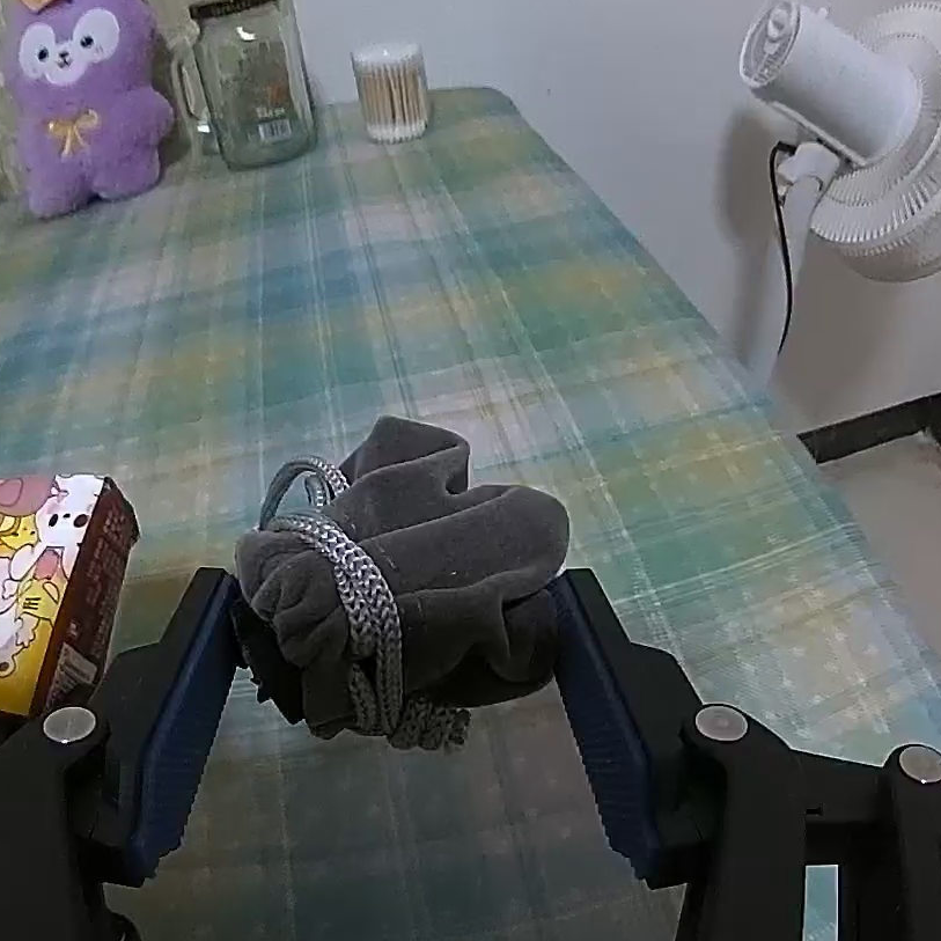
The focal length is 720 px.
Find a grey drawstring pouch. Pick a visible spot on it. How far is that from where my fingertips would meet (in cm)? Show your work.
Where the fingertips would meet: pixel (399, 602), depth ~ 12.9 cm
Grey drawstring pouch: pixel (402, 602), depth ~ 10.4 cm
Ahead = object depth - fingertip depth = 10.4 - 12.9 = -2.5 cm
Right of the fingertips ~ 0.0 cm
Down from the fingertips ~ -0.7 cm
Total distance = sqrt(ahead**2 + right**2 + down**2) = sqrt((-2.5)**2 + 0.0**2 + (-0.7)**2) = 2.6 cm
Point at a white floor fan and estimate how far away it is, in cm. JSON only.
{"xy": [910, 111], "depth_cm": 46.5}
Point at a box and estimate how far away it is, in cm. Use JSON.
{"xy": [9, 612], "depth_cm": 12.5}
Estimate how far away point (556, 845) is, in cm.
15.7
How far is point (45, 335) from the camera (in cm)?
39.4
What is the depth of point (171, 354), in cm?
35.4
